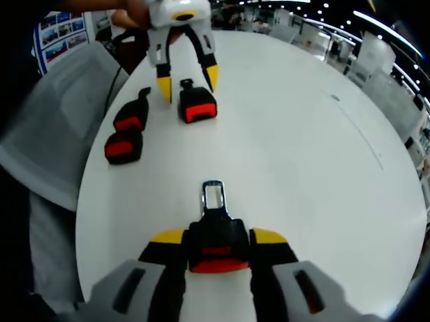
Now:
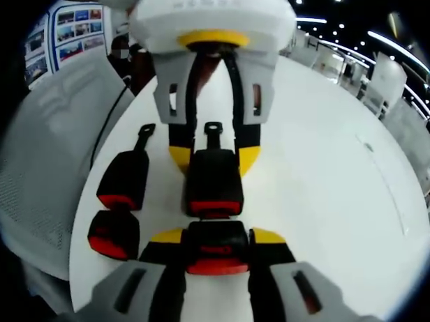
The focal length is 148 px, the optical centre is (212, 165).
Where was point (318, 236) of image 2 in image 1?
[277, 139]
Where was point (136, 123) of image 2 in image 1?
[136, 89]
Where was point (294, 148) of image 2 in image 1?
[256, 91]
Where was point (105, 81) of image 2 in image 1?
[104, 64]
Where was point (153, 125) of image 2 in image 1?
[149, 88]
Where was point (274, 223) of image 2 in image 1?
[238, 128]
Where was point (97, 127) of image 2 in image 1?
[102, 98]
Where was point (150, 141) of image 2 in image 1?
[147, 97]
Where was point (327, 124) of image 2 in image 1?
[291, 79]
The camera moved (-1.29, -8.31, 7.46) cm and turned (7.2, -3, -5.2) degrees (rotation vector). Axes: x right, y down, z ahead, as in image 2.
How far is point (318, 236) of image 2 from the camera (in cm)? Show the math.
Same point in image 1: (277, 139)
Lens distortion: too large to triangulate
Depth by eye ≈ 11.9 cm
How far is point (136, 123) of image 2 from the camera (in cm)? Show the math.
Same point in image 1: (136, 89)
Lens distortion: too large to triangulate
Depth by eye ≈ 25.0 cm
